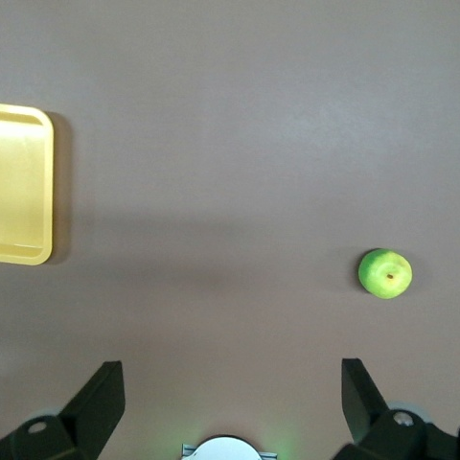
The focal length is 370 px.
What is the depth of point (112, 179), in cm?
63.3
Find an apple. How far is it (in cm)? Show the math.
Position in the image: (383, 272)
Opposite edges: (360, 261), (408, 285)
Size in the image = √((408 − 360)² + (285 − 261)²) = 54 px
Physical size ≈ 8.2 cm
Distance from the camera = focal length × physical size ÷ size in the image = 370 × 8.2 ÷ 54 = 56.2 cm
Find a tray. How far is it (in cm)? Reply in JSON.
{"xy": [0, 144], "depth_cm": 62.4}
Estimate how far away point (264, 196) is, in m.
0.631
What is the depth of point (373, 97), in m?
0.596
